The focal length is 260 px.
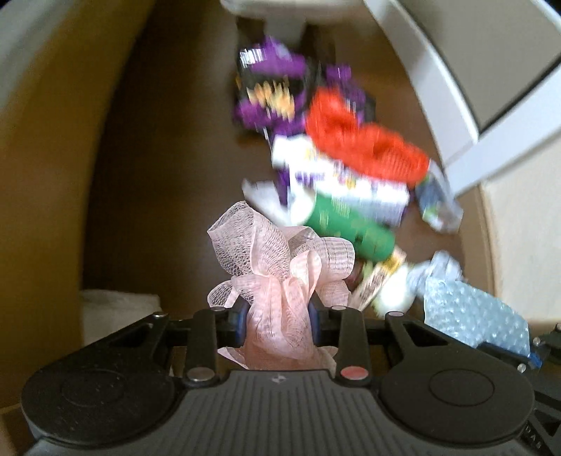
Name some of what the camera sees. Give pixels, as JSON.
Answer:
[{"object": "folded white cloth", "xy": [116, 309]}, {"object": "pink mesh", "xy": [280, 270]}]

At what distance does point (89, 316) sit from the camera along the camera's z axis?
0.228 metres

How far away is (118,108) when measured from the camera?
0.340 m

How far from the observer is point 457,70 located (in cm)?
30.1

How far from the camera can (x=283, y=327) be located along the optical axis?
0.115 metres

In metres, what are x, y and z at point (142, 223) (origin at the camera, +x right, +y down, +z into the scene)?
(-0.171, -0.011, 0.307)

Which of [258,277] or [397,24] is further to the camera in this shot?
[397,24]

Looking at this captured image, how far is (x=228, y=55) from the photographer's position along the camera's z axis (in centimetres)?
37.6

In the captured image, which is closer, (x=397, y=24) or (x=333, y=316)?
(x=333, y=316)

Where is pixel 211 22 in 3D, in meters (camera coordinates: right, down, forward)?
(-0.129, -0.423, 0.394)

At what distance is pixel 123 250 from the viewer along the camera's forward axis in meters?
0.296

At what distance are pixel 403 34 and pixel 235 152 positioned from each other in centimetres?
47.1

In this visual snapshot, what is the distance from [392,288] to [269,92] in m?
0.312

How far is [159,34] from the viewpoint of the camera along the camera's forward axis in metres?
0.381

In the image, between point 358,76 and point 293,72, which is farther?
point 358,76

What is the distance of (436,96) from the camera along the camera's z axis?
0.371m

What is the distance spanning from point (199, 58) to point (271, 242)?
415 mm

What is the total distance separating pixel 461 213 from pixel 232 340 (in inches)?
16.88
